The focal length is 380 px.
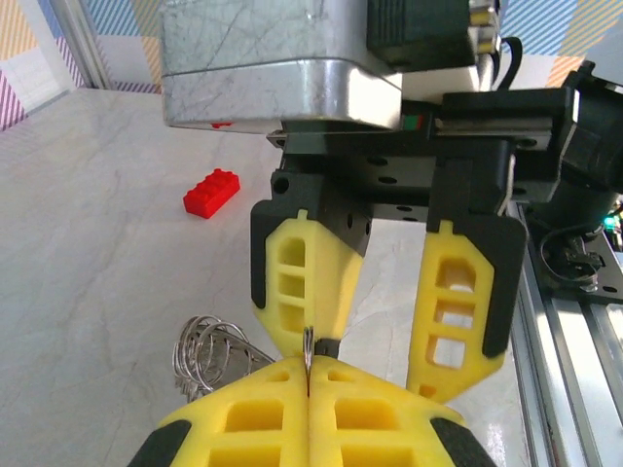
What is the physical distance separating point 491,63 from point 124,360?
304mm

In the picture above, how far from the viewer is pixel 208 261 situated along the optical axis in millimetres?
369

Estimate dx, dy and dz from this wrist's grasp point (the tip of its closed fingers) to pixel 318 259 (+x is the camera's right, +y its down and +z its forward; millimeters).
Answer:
(3, -27, 33)

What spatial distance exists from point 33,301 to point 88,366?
100 mm

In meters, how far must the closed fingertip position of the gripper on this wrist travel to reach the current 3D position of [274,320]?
0.042

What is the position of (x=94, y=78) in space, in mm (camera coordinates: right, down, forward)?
(-417, -310, 748)

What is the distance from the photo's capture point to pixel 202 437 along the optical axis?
6.0cm

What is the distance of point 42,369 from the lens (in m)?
0.288

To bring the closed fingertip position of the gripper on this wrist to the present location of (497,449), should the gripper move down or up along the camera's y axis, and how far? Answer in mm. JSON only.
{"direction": "down", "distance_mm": 101}

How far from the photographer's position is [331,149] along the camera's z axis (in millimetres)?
123

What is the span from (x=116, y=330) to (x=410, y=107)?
0.296 metres

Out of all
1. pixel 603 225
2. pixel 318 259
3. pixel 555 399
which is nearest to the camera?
pixel 318 259

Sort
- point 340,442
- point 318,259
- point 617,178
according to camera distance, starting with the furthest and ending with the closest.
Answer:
1. point 617,178
2. point 318,259
3. point 340,442

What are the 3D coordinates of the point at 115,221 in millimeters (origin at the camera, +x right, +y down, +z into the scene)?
(-209, -15, 417)

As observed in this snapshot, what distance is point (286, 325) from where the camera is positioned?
133 mm

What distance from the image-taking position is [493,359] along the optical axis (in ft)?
0.340

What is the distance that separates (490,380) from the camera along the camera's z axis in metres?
0.274

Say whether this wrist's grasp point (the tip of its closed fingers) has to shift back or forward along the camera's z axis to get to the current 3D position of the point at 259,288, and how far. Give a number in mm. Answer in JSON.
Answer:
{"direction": "forward", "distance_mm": 42}

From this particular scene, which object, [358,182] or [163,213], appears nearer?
[358,182]

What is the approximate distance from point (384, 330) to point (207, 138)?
0.387 metres

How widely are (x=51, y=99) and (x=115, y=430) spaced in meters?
0.660

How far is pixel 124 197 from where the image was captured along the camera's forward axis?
0.451 metres

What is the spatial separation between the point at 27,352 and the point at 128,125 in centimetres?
39.5

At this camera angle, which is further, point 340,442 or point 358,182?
point 358,182

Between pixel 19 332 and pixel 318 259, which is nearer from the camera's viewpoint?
pixel 318 259

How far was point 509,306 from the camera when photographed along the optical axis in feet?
0.330

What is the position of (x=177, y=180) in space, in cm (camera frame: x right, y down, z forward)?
(-15.9, -6.7, 47.4)
